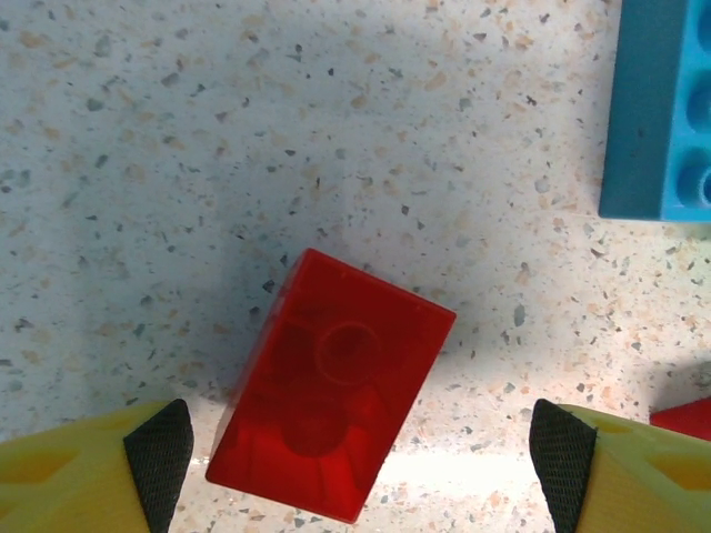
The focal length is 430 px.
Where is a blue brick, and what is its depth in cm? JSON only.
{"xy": [661, 111], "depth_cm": 9.3}
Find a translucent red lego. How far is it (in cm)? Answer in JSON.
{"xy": [331, 384], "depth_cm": 8.3}
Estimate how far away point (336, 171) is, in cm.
9.9
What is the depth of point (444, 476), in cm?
11.6
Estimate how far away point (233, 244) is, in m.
0.098
